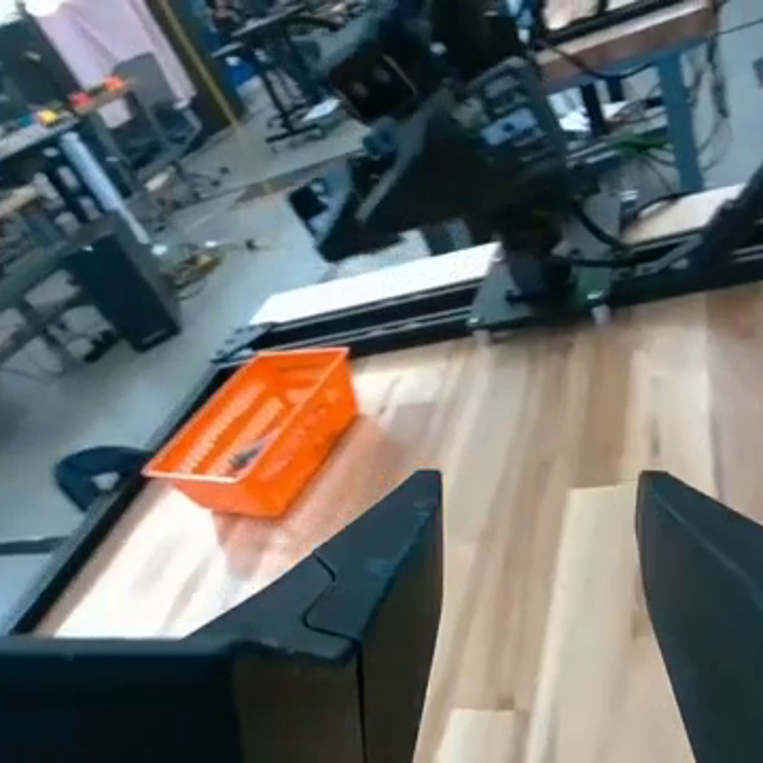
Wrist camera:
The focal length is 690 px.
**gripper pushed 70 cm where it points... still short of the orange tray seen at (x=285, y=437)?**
no

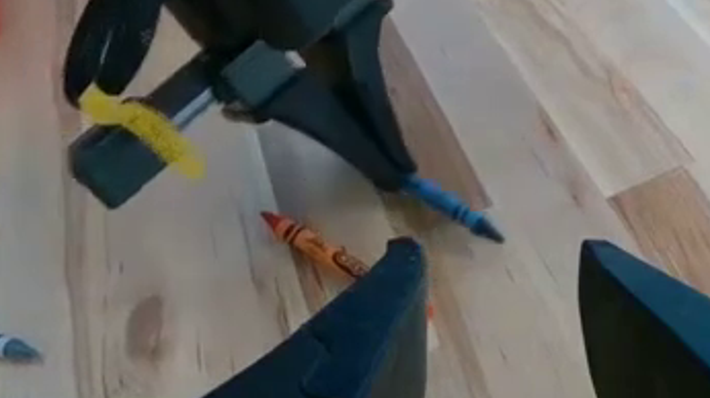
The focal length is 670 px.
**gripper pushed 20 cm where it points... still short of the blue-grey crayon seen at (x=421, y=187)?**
no

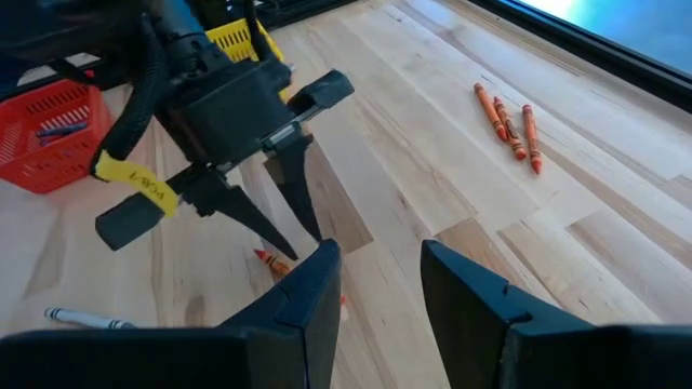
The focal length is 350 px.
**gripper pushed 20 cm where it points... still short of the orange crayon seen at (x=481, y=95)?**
yes

